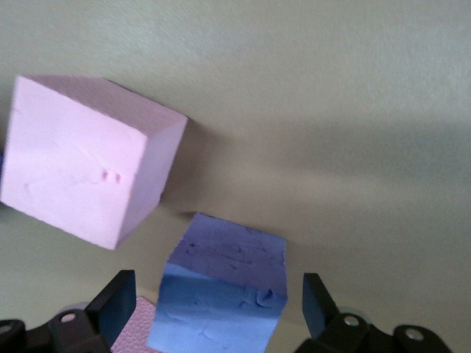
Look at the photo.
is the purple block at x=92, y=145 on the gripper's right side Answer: No.
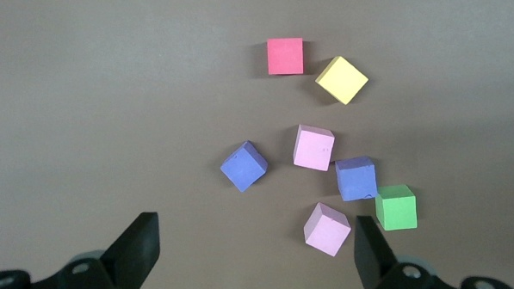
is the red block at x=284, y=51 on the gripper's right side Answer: Yes.
